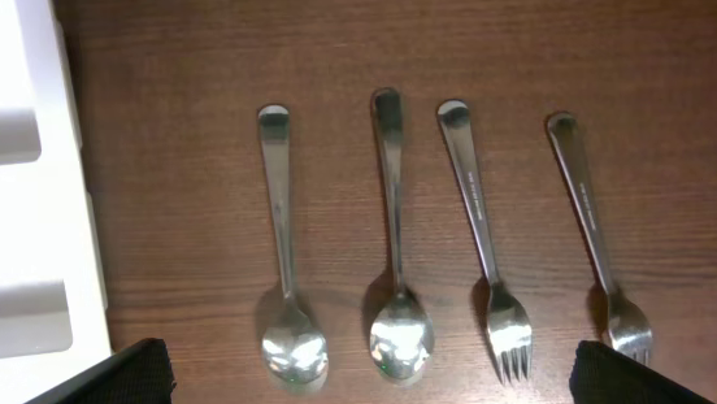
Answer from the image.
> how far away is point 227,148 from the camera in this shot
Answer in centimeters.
26.9
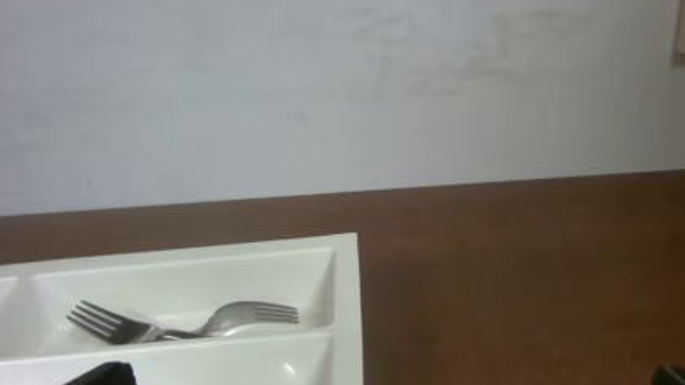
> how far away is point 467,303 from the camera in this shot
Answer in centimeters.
42.0
